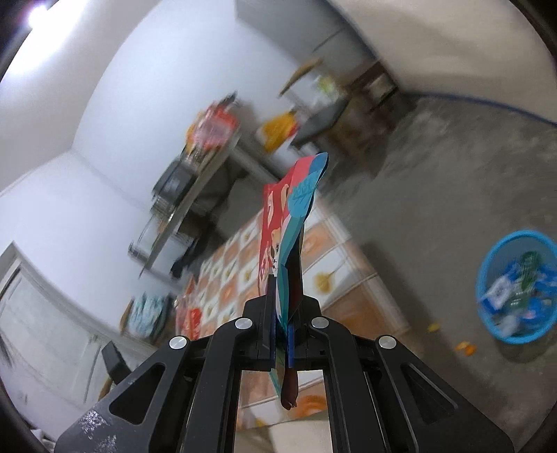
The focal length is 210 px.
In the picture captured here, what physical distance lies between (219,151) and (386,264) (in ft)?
3.327

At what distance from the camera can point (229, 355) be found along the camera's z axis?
0.062m

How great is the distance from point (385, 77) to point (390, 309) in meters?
1.456

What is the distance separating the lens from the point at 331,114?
112.7cm

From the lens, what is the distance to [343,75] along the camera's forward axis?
4.620 feet

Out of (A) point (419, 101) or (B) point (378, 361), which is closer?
(B) point (378, 361)

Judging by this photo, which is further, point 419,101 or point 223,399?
point 419,101

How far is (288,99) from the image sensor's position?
200.3 centimetres

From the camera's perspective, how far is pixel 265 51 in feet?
5.550

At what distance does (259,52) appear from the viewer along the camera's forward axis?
1.695 meters

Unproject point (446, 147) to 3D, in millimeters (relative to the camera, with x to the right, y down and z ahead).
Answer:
(819, -412, 776)

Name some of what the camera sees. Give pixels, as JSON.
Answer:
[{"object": "blue mesh trash basket", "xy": [515, 286]}]

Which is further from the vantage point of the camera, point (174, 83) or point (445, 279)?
point (174, 83)

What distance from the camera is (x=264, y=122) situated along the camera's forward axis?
2.111 meters

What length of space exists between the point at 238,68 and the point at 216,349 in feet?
8.082

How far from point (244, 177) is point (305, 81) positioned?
1245mm

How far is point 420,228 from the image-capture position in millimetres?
723

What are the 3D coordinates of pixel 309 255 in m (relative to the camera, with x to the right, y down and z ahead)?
(0.051, 0.045, 0.380)
